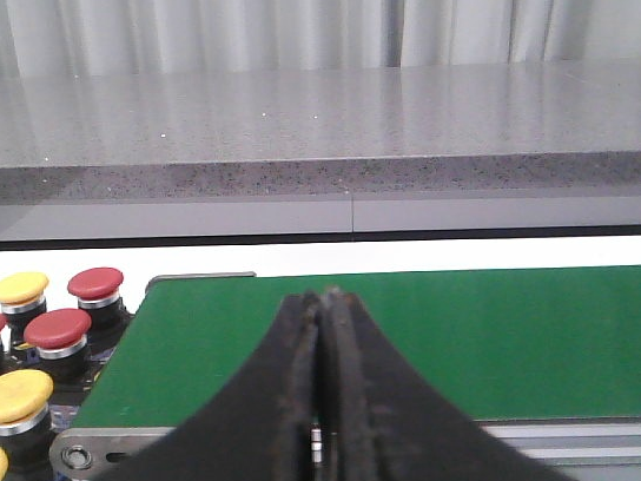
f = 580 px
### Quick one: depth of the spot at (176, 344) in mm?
351 mm

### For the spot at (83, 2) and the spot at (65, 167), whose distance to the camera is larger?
The spot at (83, 2)

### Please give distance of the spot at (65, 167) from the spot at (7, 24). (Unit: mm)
705 mm

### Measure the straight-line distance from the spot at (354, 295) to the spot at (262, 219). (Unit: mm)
519 mm

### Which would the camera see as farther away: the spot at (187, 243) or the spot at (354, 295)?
The spot at (187, 243)

